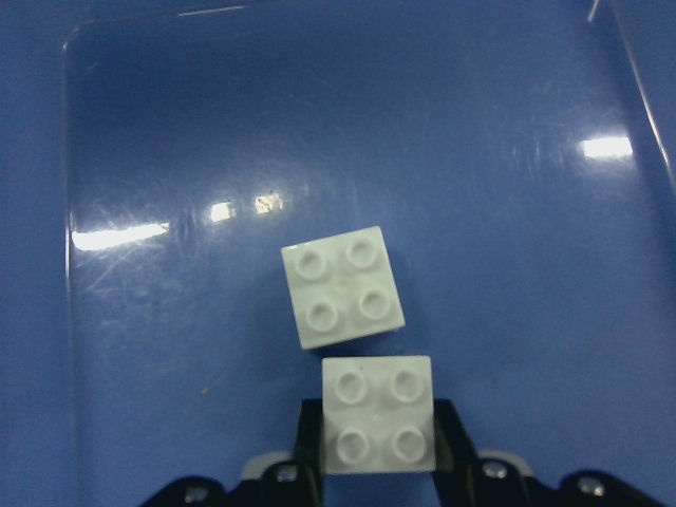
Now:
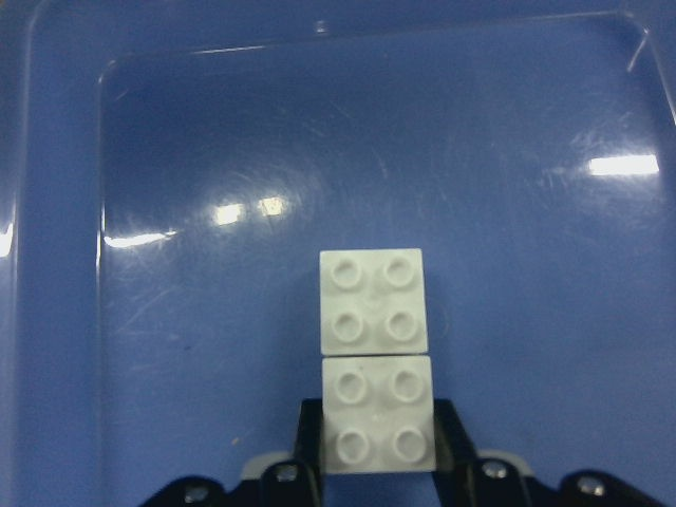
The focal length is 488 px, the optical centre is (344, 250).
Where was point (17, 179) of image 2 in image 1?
out of view
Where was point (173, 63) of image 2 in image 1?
[139, 31]
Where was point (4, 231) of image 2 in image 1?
out of view
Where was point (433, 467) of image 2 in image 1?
on the gripper
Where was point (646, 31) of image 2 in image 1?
out of view
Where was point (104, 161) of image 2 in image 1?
[72, 128]
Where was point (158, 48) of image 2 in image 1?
[123, 16]
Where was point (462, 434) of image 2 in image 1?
on the gripper
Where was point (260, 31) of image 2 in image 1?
out of view
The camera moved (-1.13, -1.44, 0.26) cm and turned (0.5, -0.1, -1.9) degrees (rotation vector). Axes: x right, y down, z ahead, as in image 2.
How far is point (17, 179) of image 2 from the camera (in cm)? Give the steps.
Same point in image 1: out of view, so can't triangulate
Depth: about 14.6 cm
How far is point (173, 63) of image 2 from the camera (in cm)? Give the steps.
Same point in image 1: (139, 31)
Lens distortion: small
Corrected for the turn = (139, 31) rotated by (-0.5, 0.1, 1.9) degrees = (148, 30)
Disparity in y = 30 - 63 = -33 px
Pixels from centre = 30 - 250 = -220 px
Depth = (focal length * move down - pixels from centre * move ahead) / disparity = (488 * (-1.44) - (-220) * 0.26) / (-33) = (-702.72 - (-57.2)) / (-33) = -645.52 / (-33) = 19.6 cm
